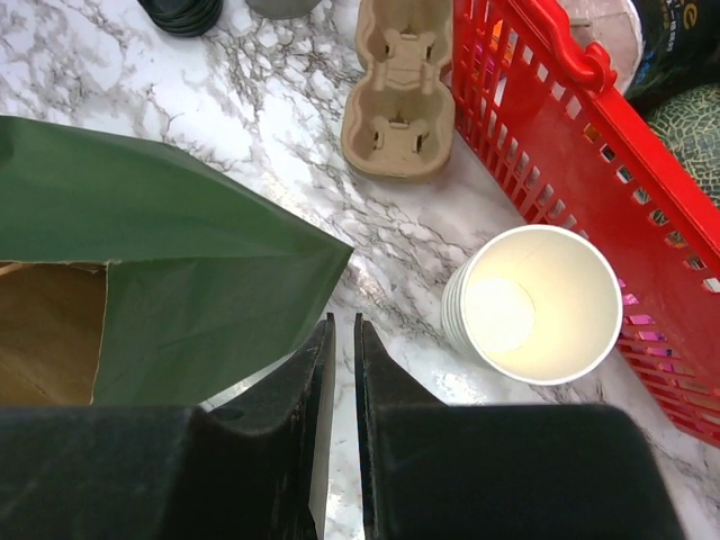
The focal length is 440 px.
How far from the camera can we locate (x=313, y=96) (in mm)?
496

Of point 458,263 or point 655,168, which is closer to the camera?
point 655,168

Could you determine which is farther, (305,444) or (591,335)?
(591,335)

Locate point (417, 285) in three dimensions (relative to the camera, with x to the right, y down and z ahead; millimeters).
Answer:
(55, 13, 447)

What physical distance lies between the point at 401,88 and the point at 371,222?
13.4 cm

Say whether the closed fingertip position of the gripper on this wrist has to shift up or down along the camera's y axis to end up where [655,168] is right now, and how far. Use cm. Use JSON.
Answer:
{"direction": "up", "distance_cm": 7.1}

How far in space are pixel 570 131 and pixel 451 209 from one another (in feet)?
0.621

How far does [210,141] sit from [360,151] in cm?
18.0

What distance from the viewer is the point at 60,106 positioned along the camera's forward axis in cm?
51.1

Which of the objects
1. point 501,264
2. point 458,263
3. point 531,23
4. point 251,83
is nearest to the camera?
point 531,23

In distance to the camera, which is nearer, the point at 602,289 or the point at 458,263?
the point at 602,289

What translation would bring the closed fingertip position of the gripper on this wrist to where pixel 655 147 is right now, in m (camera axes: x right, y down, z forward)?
(0.150, -0.081, 0.066)

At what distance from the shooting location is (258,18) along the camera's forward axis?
1.710ft

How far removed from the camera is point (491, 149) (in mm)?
414

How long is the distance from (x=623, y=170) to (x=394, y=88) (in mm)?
241

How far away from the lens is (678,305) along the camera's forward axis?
277 millimetres

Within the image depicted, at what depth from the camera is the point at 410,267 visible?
0.451 metres

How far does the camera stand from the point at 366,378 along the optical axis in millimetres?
95

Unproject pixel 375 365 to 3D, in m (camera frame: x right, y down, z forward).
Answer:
(0.003, 0.021, 0.102)

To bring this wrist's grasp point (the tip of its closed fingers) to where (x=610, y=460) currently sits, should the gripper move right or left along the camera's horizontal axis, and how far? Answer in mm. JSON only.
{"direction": "right", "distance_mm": 24}

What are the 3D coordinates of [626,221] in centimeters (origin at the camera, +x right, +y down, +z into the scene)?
(16.7, -3.3, 27.7)

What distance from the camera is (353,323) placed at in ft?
1.451

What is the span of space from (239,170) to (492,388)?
13.67 inches

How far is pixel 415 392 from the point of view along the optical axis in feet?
0.284

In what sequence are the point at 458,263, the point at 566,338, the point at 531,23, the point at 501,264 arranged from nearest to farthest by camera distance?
the point at 531,23
the point at 566,338
the point at 501,264
the point at 458,263

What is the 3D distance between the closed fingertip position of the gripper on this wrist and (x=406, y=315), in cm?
29.7

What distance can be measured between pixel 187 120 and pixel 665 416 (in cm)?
57.9
